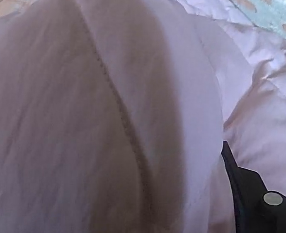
The photo places pixel (156,159) at a depth of 8.7 cm.
The distance separating pixel (101,182) and pixel (156,159) is roughly 2.1 cm.
From the viewpoint of this photo, pixel (112,148) is 8.2 cm away.
Along the camera's viewing axis, pixel (74,179) is 7.3 cm out.
From the look of it, pixel (101,182) is 7.7 cm from the camera.
The photo places pixel (58,79) at a depth of 8.3 cm.
The distance separating pixel (175,215) and pixel (58,79) is roughly 6.0 cm.
